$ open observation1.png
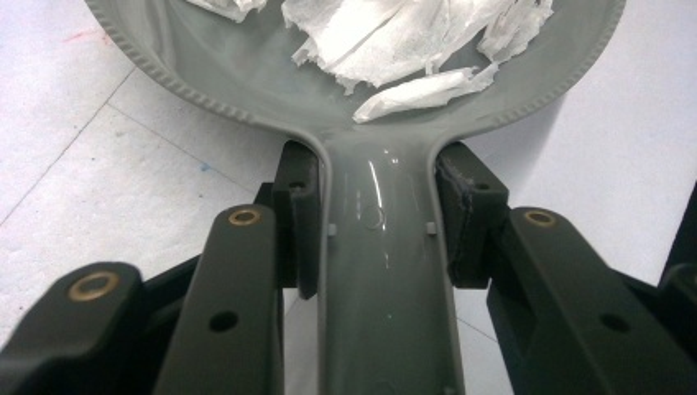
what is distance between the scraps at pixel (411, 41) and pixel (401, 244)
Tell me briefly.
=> Looks like 7.2 cm.
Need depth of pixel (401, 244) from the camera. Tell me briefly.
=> I'd estimate 8.6 cm.
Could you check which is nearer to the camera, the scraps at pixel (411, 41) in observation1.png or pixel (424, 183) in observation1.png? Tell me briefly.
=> Pretty sure it's pixel (424, 183) in observation1.png.
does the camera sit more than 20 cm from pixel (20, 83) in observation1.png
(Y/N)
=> N
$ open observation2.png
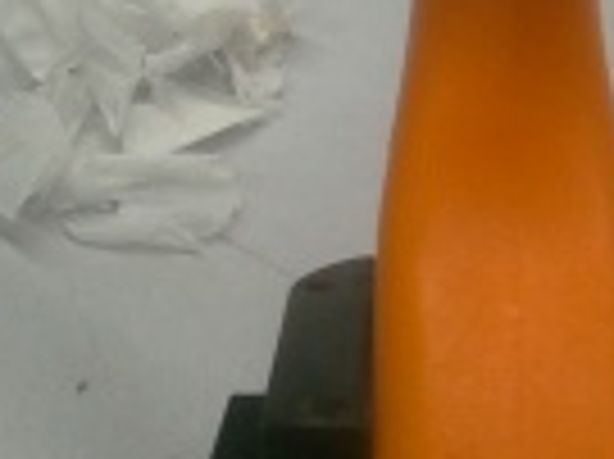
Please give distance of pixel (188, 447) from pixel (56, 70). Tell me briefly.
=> That's roughly 11.0 cm.
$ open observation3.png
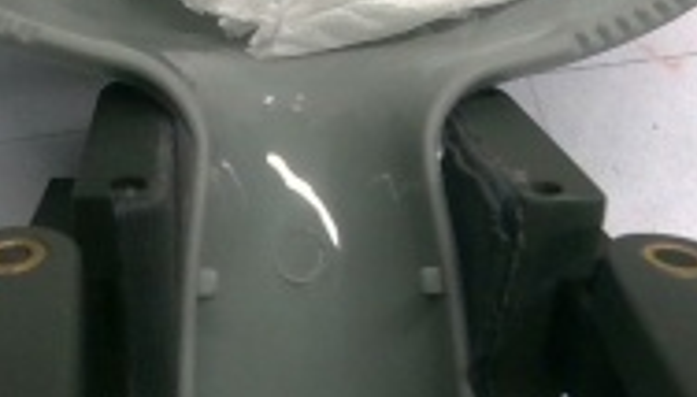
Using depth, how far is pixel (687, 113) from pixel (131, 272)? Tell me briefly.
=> Around 12.5 cm.
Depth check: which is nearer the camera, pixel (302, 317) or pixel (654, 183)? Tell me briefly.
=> Pixel (302, 317), I think.
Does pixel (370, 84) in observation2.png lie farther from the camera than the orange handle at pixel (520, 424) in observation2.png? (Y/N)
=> Y
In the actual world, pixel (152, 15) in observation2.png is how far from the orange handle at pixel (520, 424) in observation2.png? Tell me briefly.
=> 20.6 cm
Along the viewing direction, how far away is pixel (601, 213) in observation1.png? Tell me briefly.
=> Looks like 12.7 cm.
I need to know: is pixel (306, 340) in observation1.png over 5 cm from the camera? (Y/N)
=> Y
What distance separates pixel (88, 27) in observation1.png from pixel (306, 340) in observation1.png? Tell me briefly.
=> Roughly 13.4 cm.
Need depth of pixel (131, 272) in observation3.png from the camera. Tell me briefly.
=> I'd say 7.2 cm.
